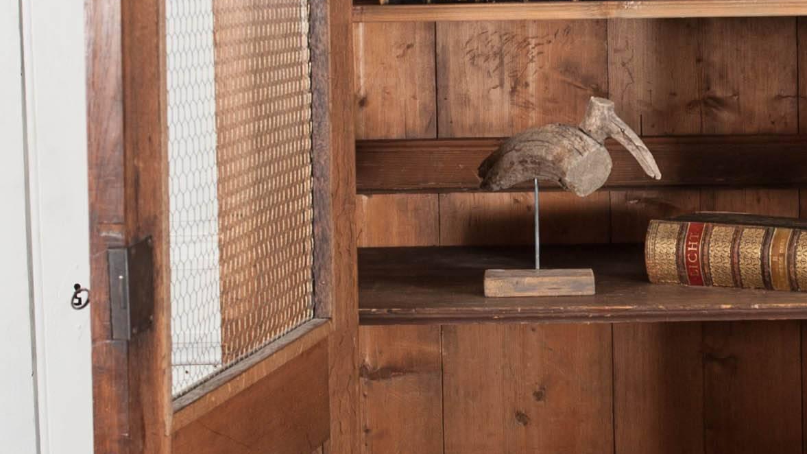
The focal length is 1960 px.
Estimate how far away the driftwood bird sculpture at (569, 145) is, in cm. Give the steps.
Edges: (478, 177), (646, 143)
Real size ≈ 20.1 cm
Size in the image = √((646 - 478)² + (177 - 143)²) = 171 px
Depth = focal length · real size / size in the image = 1960 · 20.1 / 171 = 230.4 cm
